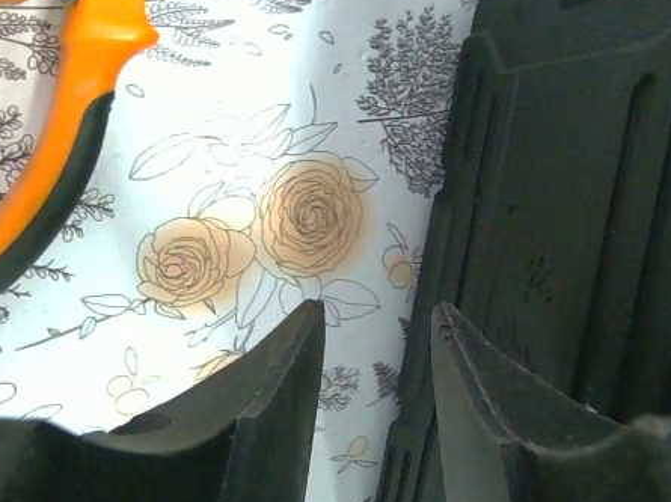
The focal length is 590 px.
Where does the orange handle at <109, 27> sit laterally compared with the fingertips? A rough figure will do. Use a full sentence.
The off-center distance of the orange handle at <109, 27> from the gripper centerline is 6 cm left.

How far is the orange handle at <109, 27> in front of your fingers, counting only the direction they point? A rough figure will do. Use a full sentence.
The gripper's remaining advance to be level with the orange handle at <109, 27> is 3 cm.

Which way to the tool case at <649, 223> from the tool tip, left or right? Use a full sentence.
To center on the tool case at <649, 223>, the arm must translate right.

